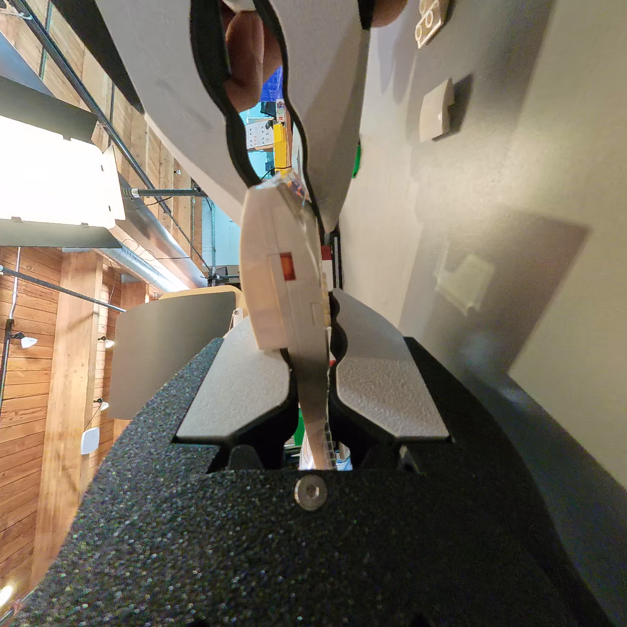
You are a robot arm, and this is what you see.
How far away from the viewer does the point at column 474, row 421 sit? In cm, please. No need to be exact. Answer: 7 cm.
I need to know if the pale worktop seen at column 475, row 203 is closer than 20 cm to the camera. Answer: Yes.
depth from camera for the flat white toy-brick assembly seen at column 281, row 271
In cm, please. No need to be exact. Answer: 7 cm.
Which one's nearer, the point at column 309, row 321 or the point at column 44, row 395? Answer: The point at column 309, row 321.
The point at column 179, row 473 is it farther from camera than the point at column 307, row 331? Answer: No.
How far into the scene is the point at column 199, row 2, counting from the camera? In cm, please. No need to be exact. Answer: 7 cm.
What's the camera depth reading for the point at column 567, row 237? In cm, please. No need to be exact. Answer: 6 cm.
